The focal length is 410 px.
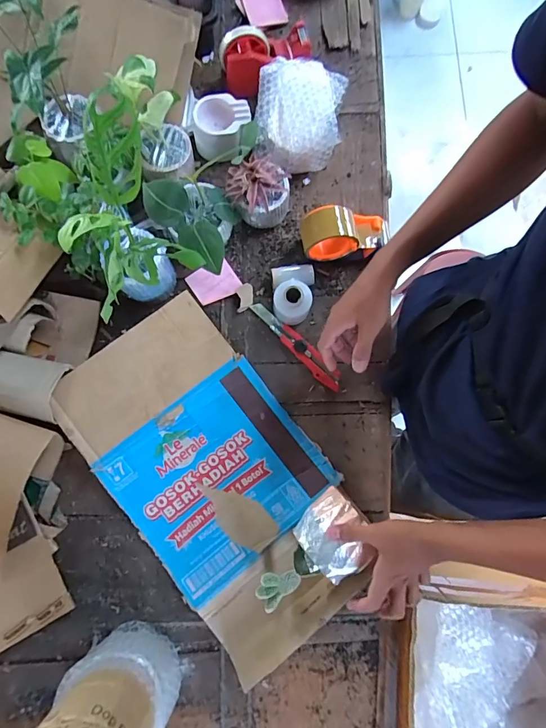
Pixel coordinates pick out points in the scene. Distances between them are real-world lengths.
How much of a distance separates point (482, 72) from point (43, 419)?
196.0 cm

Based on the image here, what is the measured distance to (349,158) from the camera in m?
0.75

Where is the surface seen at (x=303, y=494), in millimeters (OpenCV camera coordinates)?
(45, 197, 616)

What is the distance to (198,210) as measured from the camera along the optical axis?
651 mm

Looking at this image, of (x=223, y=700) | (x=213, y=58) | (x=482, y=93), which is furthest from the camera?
(x=482, y=93)

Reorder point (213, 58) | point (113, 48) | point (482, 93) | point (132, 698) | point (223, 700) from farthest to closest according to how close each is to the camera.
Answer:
point (482, 93), point (213, 58), point (113, 48), point (223, 700), point (132, 698)

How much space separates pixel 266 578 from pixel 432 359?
0.36 metres

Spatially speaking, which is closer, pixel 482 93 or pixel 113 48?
pixel 113 48

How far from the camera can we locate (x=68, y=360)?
2.194 ft

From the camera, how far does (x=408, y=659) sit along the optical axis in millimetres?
554

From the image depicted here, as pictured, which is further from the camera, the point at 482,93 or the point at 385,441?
the point at 482,93

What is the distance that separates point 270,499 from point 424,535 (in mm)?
233

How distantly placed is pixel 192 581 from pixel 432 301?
0.51 meters

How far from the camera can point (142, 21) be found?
0.67 metres

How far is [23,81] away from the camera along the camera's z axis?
0.52 m

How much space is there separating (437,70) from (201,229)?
1.59 m

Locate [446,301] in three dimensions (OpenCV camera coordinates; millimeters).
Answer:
(206, -74, 484)

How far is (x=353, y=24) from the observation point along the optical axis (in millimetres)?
801

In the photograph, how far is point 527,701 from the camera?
75.0 centimetres

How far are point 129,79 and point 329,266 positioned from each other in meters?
0.39

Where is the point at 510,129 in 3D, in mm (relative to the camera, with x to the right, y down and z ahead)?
(253, -250, 436)

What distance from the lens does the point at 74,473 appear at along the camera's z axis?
625 mm

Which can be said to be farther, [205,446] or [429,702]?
[429,702]
